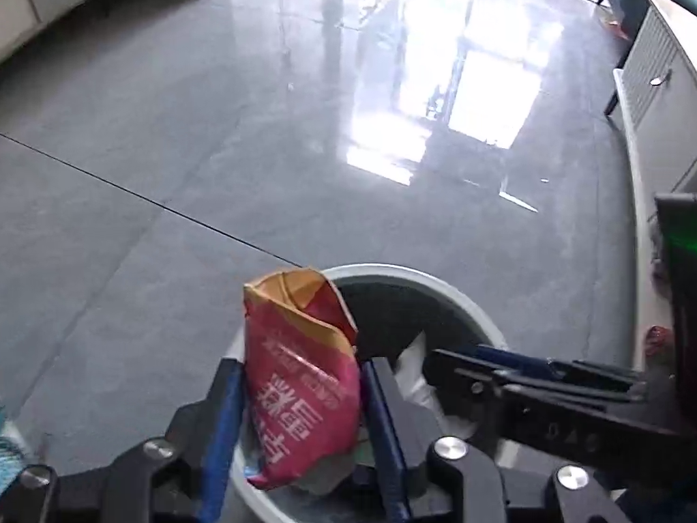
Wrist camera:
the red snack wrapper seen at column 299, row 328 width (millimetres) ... 30
